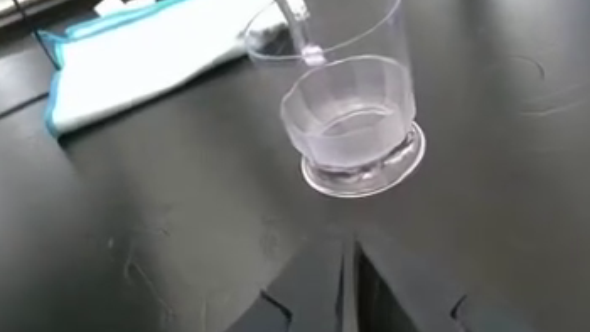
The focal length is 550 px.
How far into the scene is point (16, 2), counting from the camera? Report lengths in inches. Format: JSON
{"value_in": 25}
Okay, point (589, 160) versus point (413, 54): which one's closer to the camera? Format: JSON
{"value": "point (589, 160)"}
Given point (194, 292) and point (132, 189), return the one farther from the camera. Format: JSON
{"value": "point (132, 189)"}
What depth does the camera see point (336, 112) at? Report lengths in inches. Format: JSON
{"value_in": 10}
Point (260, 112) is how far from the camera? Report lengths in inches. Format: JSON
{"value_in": 14}
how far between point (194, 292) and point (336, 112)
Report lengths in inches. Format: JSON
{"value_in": 4}
